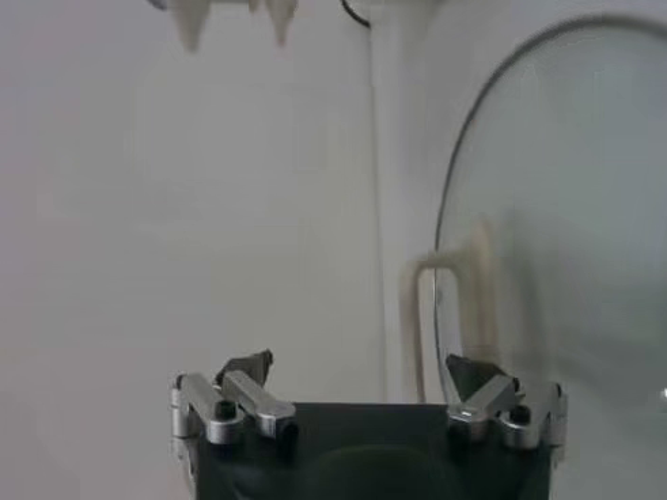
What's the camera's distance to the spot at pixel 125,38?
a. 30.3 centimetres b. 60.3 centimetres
b.
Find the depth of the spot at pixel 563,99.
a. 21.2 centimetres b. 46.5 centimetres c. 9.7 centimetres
a.
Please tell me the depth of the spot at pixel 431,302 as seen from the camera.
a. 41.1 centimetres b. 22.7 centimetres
a.
